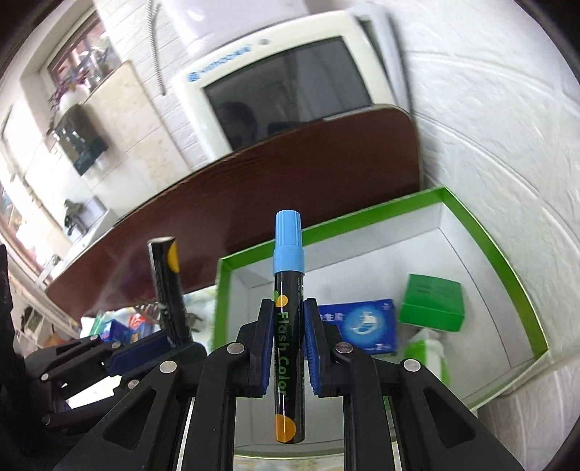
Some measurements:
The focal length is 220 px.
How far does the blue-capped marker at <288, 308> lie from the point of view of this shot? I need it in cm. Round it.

About 11 cm.

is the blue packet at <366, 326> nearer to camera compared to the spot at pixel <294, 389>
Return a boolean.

False

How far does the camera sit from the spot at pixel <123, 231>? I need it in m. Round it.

About 0.21 m.

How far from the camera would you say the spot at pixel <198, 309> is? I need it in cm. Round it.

About 29 cm.

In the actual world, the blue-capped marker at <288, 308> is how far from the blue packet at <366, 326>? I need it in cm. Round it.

About 11 cm.

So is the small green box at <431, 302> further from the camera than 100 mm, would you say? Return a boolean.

True

